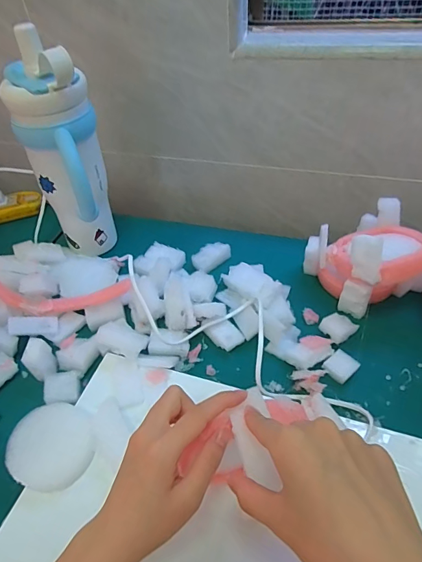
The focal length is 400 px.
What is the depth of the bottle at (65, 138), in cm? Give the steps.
Edges: (18, 23), (105, 252)
Real size: about 31.9 cm
Apparent size = sqrt((105 - 18)^2 + (252 - 23)^2) = 245 px
Depth = focal length * real size / apparent size = 400 * 31.9 / 245 = 52.1 cm
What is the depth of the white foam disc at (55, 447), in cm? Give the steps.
Edges: (6, 448), (95, 448)
Real size: about 8.6 cm
Apparent size = 95 - 6 = 89 px
Depth = focal length * real size / apparent size = 400 * 8.6 / 89 = 38.7 cm
